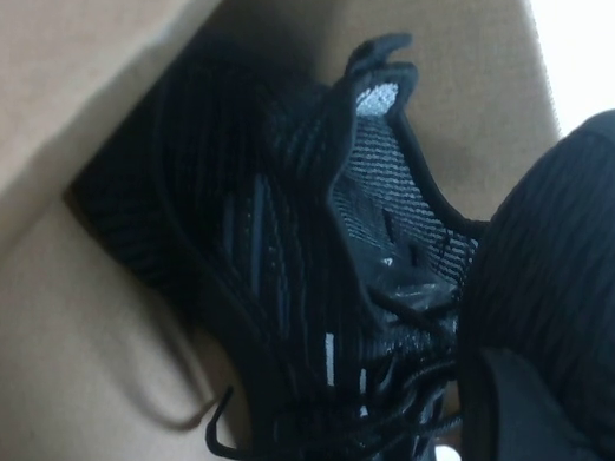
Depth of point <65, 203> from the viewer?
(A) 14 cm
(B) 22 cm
B
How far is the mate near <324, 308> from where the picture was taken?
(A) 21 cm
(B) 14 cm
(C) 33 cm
A
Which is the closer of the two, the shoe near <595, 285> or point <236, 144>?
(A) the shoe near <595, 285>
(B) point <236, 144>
A
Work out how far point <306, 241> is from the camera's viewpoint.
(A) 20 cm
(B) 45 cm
A
